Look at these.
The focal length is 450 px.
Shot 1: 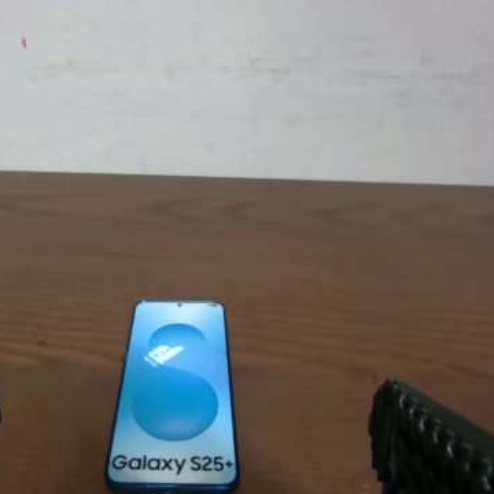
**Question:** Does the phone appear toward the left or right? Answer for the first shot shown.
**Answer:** Left

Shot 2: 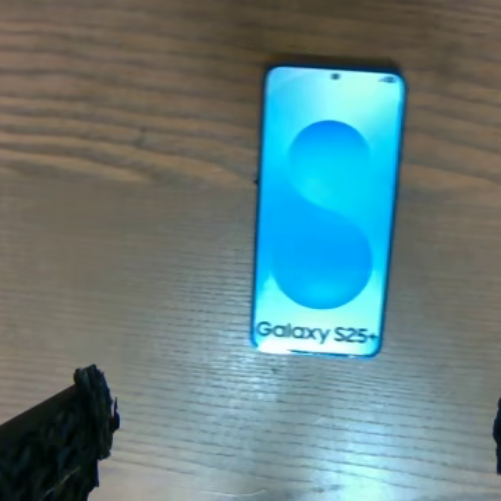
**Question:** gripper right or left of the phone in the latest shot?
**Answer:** Left

